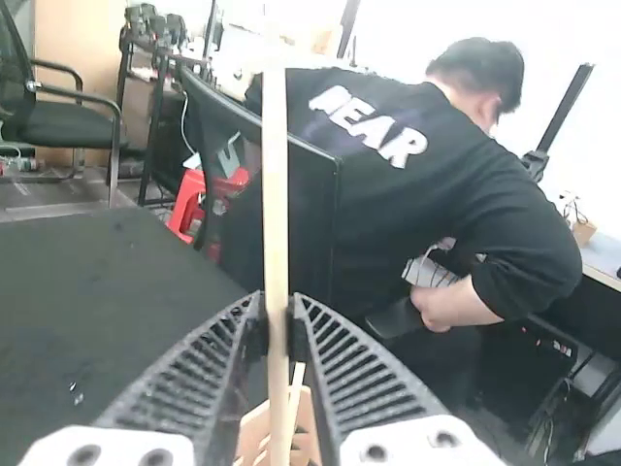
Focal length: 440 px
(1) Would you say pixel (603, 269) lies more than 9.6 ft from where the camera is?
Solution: No.
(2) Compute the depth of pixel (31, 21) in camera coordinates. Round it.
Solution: 6 ft.
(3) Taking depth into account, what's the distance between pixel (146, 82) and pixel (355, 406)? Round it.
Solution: 7 ft.
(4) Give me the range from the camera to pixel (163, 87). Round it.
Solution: 6 ft.
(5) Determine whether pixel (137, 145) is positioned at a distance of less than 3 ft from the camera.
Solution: No.
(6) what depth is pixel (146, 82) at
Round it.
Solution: 7 ft.
